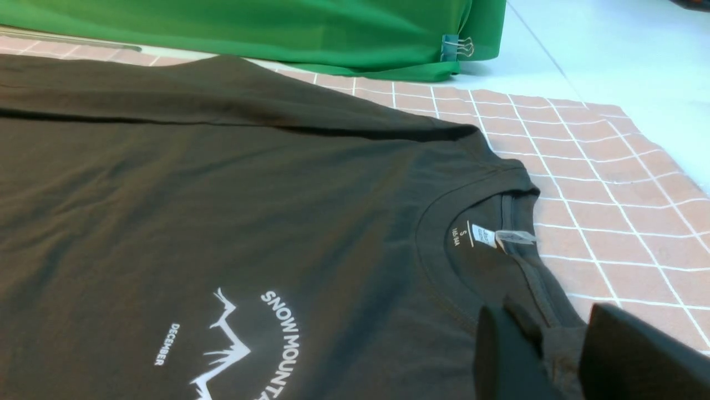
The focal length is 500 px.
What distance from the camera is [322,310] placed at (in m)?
0.297

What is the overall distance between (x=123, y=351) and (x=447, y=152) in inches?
12.37

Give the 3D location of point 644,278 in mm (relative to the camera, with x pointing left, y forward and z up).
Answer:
(-192, 348, -47)

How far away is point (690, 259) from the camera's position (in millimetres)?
370

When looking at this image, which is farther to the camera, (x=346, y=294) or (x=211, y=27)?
(x=211, y=27)

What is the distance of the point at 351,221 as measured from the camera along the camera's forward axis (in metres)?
0.369

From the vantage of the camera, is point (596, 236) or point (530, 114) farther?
point (530, 114)

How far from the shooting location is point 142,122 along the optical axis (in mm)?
460

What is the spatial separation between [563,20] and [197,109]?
737 mm

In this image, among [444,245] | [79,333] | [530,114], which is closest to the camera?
[79,333]

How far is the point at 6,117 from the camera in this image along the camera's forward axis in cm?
44.3

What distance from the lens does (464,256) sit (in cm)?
34.3

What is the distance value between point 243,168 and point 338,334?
0.190 meters

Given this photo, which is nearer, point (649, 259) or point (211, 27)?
point (649, 259)

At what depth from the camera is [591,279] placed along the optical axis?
34.3 cm

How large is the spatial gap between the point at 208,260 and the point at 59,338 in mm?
91

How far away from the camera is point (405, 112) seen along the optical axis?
0.520 metres

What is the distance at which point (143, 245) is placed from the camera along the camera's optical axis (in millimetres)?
331

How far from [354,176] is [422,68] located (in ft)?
0.859

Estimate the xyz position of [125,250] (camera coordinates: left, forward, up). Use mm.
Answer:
(154, 325, -26)

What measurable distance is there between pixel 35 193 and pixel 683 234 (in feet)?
1.594

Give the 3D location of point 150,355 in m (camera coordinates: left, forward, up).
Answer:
(0.112, 0.263, -0.076)

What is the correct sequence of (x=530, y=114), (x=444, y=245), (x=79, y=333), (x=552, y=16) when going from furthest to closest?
(x=552, y=16) → (x=530, y=114) → (x=444, y=245) → (x=79, y=333)
